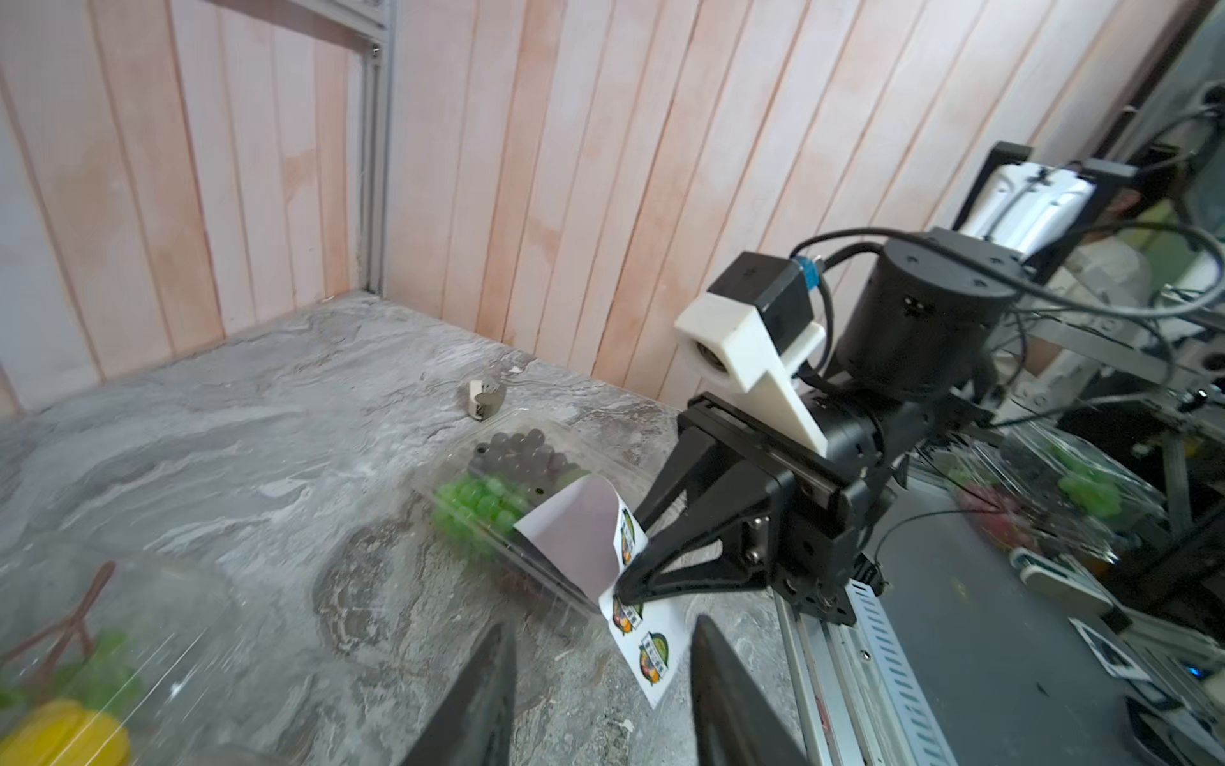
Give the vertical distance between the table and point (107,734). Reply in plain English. Its height is 1.7 inches.
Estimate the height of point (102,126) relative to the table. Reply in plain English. Its height is 8.3 inches.
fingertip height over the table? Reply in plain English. The drop is 9.3 inches.
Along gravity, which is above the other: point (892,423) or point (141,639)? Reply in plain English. It's point (892,423).
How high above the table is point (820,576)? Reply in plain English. Its height is 7.4 inches.
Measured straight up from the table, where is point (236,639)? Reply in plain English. Its height is 0.0 inches.
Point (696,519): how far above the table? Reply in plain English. It's 7.7 inches up.
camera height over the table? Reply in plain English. The camera is at 12.7 inches.
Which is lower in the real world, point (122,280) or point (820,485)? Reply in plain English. Point (122,280) is lower.
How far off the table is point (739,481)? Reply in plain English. Its height is 8.4 inches.
